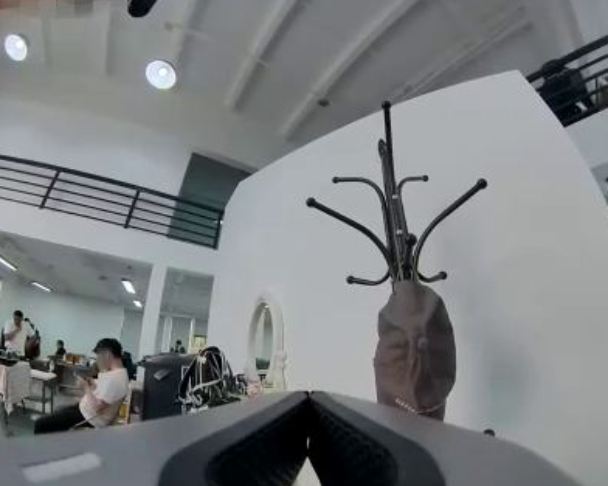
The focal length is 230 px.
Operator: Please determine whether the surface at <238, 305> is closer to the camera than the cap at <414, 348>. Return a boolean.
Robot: False
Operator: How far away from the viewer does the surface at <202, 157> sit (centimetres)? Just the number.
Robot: 510.4
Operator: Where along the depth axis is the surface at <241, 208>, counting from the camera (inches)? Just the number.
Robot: 132.6
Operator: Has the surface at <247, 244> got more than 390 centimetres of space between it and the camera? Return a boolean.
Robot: False
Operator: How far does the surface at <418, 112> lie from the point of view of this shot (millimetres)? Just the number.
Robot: 942
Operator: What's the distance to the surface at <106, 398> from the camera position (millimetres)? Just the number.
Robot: 1203
